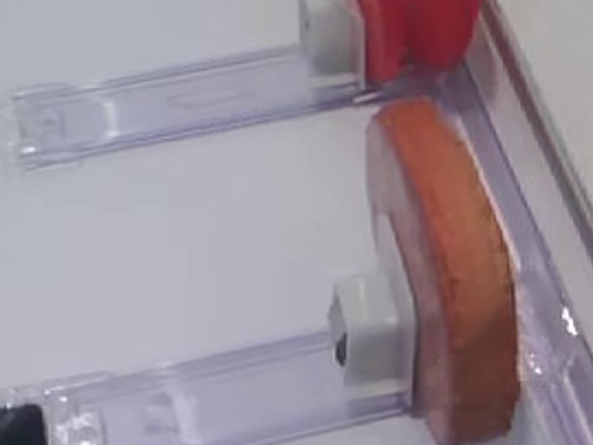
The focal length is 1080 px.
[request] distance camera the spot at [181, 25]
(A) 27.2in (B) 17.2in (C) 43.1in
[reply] (B) 17.2in
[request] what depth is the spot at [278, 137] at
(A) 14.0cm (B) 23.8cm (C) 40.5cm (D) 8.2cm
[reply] (C) 40.5cm
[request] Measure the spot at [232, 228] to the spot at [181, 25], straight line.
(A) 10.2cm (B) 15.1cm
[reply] (A) 10.2cm
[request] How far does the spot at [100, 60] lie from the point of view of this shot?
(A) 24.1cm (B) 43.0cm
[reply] (B) 43.0cm
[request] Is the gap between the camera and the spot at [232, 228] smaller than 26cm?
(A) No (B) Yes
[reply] (A) No
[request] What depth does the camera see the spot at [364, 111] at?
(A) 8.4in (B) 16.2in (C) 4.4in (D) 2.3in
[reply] (B) 16.2in
